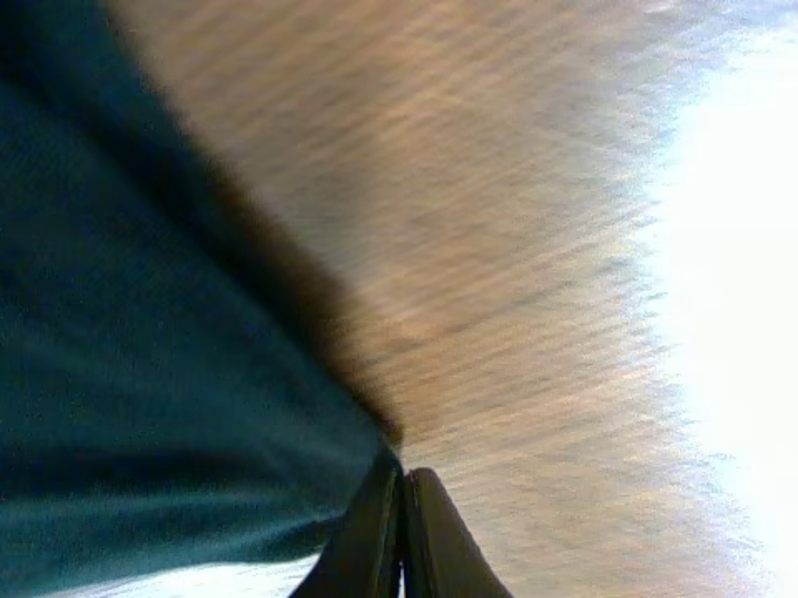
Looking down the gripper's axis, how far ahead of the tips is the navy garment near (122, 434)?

11 mm

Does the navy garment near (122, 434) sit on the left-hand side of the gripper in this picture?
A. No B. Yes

B

